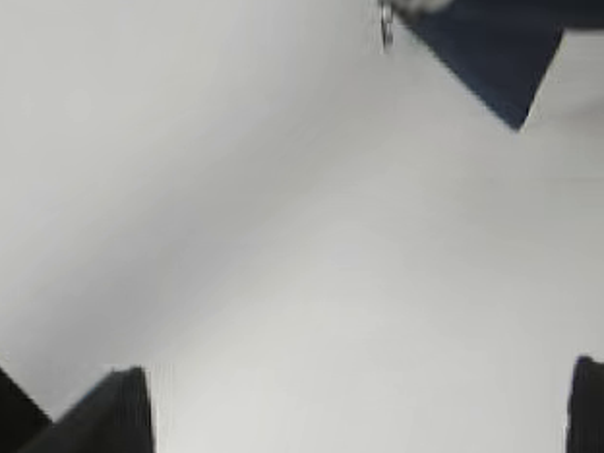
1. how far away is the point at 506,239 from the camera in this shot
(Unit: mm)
about 384mm
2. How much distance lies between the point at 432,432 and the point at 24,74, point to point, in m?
about 0.231m
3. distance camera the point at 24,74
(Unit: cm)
about 42.1cm
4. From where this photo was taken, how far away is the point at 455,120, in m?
about 0.391m
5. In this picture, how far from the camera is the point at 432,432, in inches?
about 15.1in
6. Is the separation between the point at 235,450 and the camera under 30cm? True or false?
false
